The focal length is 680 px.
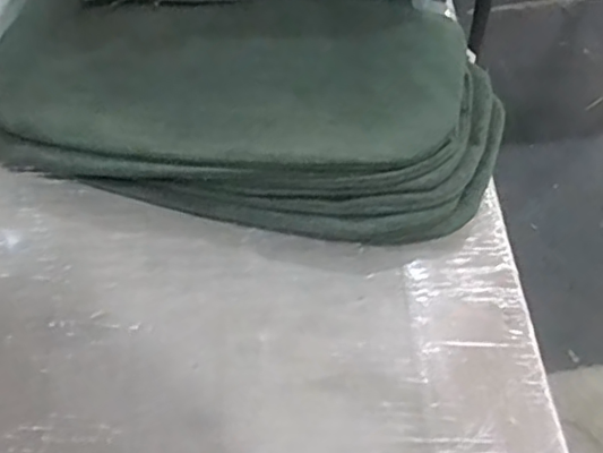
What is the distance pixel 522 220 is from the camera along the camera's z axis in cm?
146.8

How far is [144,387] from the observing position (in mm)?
559

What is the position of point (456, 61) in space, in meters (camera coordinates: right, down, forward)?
(0.148, -0.157, 0.654)

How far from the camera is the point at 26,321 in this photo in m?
0.592

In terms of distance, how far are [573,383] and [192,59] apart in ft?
3.132

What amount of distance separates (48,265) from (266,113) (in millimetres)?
248

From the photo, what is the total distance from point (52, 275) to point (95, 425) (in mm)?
149

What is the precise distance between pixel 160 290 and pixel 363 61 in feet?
0.992

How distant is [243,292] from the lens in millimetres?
593

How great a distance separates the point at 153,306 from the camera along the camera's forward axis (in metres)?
0.595

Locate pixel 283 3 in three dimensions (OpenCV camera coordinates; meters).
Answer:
(-0.019, -0.240, 0.742)

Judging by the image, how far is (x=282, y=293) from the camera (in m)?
0.589

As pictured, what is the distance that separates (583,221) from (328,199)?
3.421ft

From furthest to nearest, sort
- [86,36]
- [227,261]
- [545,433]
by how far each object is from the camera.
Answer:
[86,36], [227,261], [545,433]

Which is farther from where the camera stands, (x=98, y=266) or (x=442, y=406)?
(x=98, y=266)

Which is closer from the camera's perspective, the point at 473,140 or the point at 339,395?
the point at 339,395

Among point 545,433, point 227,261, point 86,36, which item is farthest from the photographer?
point 86,36

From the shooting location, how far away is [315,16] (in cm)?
72.9

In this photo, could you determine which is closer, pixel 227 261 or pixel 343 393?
pixel 343 393

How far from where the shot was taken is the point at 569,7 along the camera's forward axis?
5.905ft

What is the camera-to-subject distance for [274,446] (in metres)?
0.527

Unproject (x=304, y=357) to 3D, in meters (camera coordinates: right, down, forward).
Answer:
(0.003, 0.108, 0.560)

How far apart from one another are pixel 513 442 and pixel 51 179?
48.0 cm
